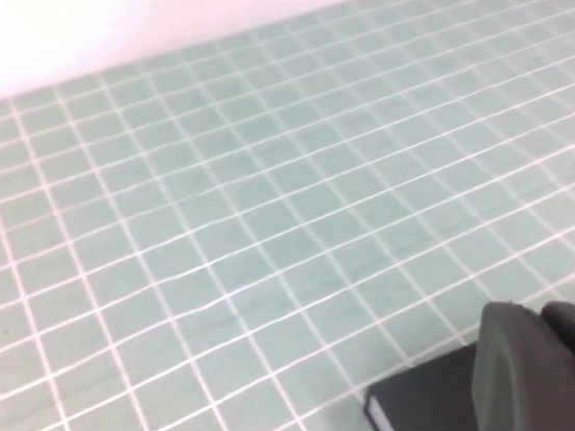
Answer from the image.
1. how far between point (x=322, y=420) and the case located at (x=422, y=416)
I'd say 7.3 cm.
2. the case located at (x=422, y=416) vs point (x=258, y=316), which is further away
Probably point (x=258, y=316).
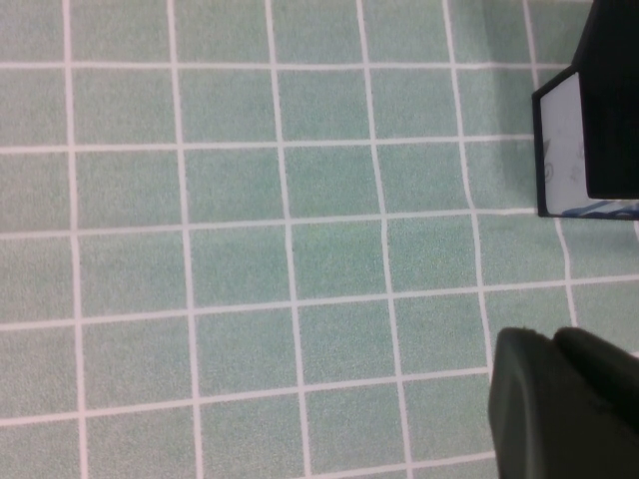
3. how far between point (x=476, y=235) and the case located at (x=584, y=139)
I'd say 6.6 cm.
